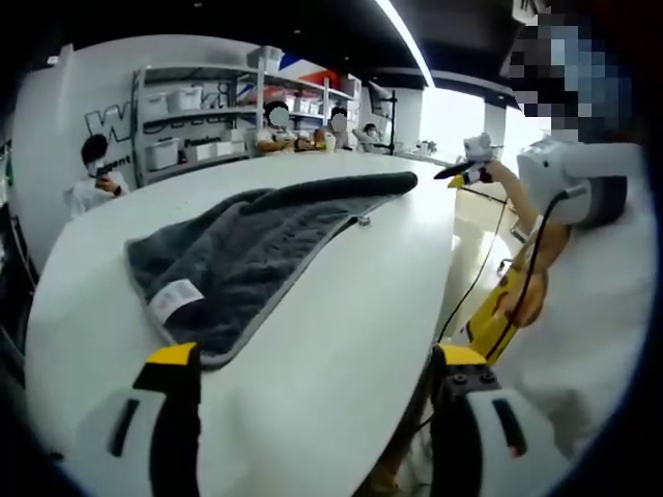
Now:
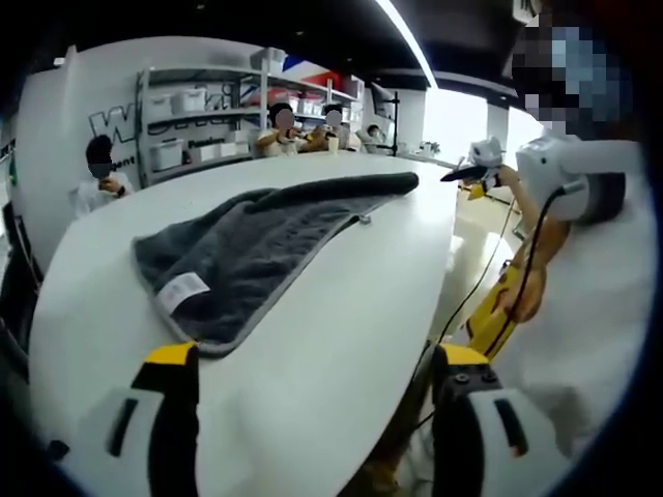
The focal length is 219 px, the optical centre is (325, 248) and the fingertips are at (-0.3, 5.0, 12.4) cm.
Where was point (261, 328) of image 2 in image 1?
[259, 335]
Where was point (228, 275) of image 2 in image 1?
[223, 282]
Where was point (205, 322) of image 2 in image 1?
[200, 332]
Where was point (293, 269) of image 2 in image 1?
[291, 274]
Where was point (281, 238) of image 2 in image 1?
[278, 241]
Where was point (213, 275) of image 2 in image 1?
[208, 282]
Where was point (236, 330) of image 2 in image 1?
[232, 341]
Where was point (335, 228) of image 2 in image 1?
[333, 230]
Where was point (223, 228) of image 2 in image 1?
[217, 231]
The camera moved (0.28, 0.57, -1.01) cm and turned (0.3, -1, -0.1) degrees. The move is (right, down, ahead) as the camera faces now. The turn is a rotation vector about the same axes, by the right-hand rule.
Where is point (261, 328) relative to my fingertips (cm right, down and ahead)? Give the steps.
Match in image 1: (259, 335)
Lens distortion: too large to triangulate
Depth ~ 18.6 cm
Right of the camera ~ -5.9 cm
Down from the camera ~ 7.4 cm
From the fingertips = (right, down, depth) - fingertips = (-5.9, 7.4, 18.6) - (-0.3, 5.0, 12.4) = (-5.6, 2.4, 6.2) cm
Would the fingertips close on that exact spot? no
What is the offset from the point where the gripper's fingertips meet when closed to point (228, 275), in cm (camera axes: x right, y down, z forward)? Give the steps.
Match in image 1: (223, 282)
Lens distortion: small
Corrected for the turn = (223, 282) rotated by (-0.3, 1, 0.1) degrees = (227, 283)
Shift in y = 283 - 275 = 8 px, too small to triangulate
Depth ~ 22.6 cm
Right of the camera ~ -10.8 cm
Down from the camera ~ 3.1 cm
From the fingertips = (right, down, depth) - fingertips = (-10.8, 3.1, 22.6) - (-0.3, 5.0, 12.4) = (-10.5, -1.9, 10.2) cm
Would the fingertips close on that exact spot? no
